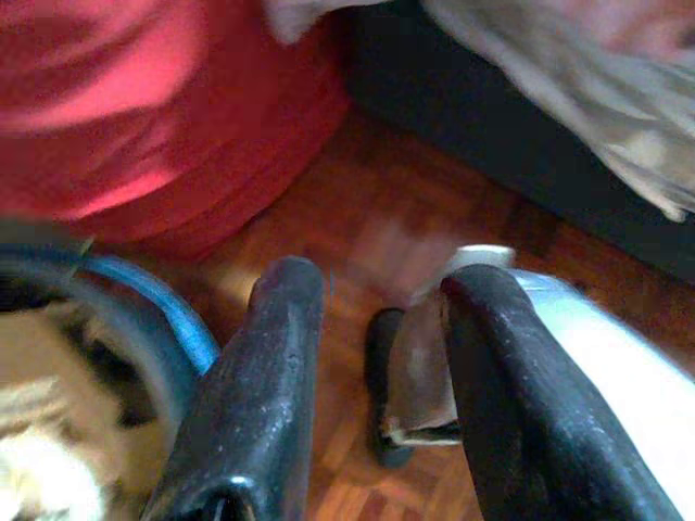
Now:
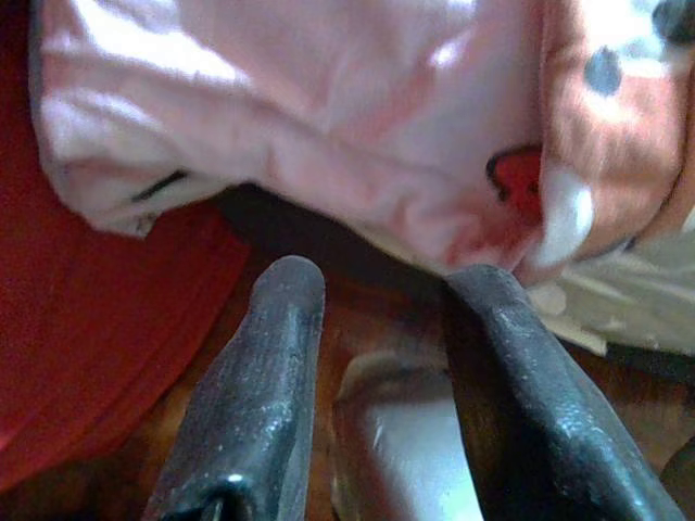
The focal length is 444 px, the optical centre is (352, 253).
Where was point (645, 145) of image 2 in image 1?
out of view
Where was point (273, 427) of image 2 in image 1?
on the gripper
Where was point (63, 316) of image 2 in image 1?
[242, 85]
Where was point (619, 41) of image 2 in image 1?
out of view
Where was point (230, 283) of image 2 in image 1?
[332, 130]
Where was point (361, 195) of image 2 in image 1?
out of view
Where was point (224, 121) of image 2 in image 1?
out of view
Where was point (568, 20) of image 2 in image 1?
out of view
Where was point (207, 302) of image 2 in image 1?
[315, 138]
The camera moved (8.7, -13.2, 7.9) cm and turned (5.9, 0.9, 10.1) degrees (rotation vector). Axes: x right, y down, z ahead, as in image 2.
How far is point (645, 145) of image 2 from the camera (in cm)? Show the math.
Same point in image 1: out of view, so can't triangulate
Depth by eye: about 12.0 cm
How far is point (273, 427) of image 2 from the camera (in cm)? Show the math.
Same point in image 1: it moves with the camera, so can't triangulate
Depth by eye: about 5.5 cm
